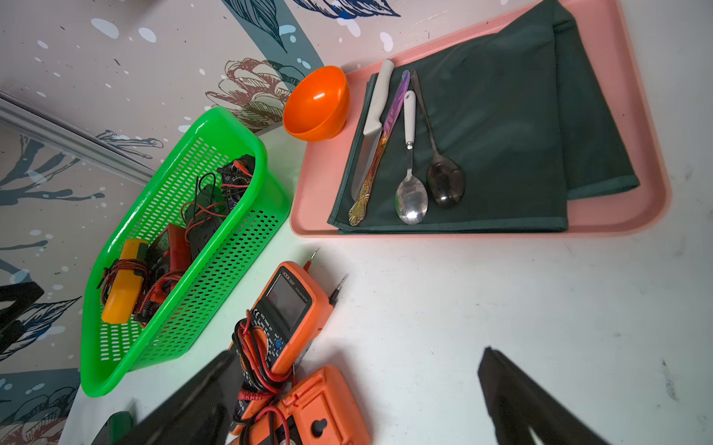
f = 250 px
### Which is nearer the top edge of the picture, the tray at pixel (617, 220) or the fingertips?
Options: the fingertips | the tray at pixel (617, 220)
the tray at pixel (617, 220)

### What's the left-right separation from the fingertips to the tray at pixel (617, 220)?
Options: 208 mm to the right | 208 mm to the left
208 mm to the right

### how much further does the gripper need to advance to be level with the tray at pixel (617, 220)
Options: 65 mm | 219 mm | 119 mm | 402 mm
119 mm

